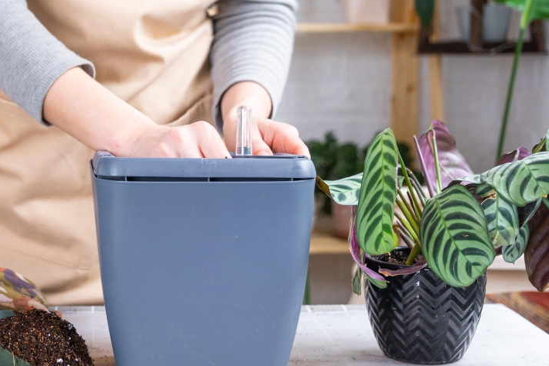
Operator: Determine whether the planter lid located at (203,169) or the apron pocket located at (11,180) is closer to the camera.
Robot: planter lid
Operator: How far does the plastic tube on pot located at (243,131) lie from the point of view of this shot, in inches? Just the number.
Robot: 35
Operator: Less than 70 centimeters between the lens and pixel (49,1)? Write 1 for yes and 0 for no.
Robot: 0
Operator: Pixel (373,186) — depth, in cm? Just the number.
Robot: 84
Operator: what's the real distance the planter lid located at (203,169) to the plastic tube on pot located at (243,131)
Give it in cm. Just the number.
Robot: 11
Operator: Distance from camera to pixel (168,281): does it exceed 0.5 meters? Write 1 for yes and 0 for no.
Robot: 1
